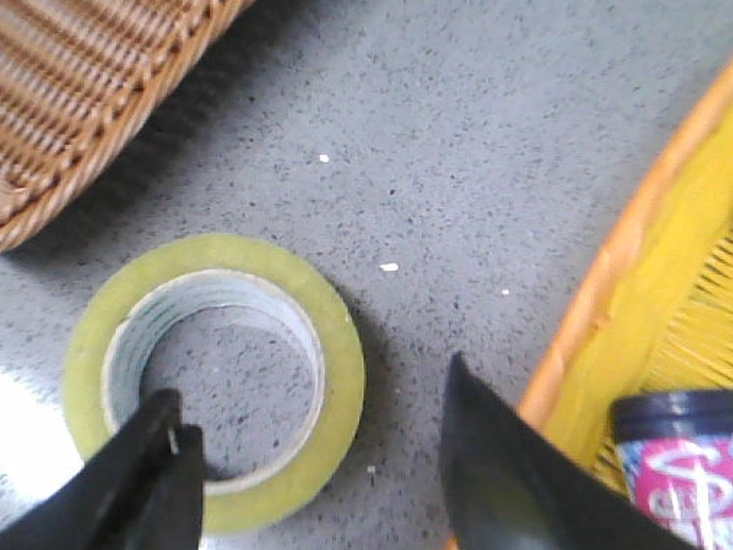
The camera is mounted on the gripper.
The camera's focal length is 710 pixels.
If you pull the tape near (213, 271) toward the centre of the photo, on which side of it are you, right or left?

right

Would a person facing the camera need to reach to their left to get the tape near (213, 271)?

no

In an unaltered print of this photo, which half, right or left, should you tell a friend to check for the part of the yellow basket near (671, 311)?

right

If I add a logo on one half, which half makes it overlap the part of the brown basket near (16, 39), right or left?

left

